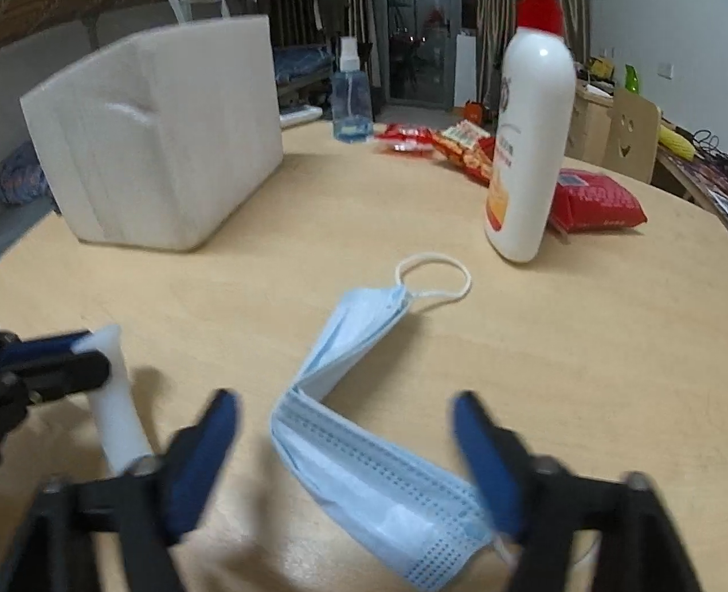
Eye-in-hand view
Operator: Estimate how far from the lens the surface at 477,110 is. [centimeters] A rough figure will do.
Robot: 264 cm
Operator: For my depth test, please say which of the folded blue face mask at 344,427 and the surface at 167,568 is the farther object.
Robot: the folded blue face mask at 344,427
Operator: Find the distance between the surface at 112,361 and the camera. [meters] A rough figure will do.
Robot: 0.12 m
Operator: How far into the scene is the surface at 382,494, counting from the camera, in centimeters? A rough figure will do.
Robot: 10 cm
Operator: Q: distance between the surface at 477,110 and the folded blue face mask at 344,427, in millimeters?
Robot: 3196 mm
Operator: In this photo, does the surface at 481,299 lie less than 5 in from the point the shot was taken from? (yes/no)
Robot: no
